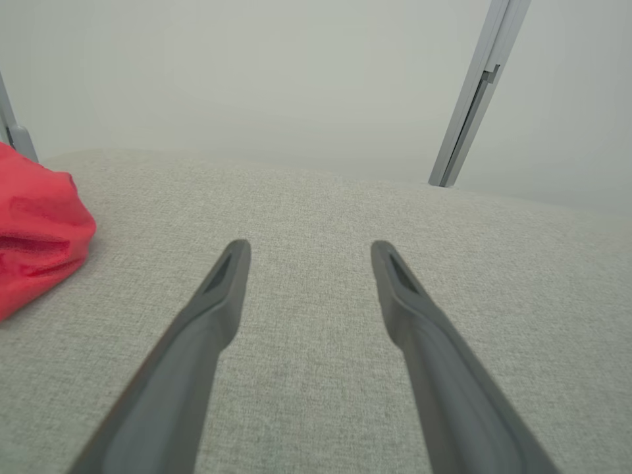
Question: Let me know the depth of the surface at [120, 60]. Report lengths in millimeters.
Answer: 623 millimeters

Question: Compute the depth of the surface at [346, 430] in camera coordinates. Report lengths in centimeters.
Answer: 16.2 centimeters

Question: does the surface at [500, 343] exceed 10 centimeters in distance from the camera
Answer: Yes

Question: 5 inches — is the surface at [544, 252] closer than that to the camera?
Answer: No

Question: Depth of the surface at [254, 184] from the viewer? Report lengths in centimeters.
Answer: 36.8 centimeters

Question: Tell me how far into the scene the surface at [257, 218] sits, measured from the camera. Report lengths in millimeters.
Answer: 299 millimeters

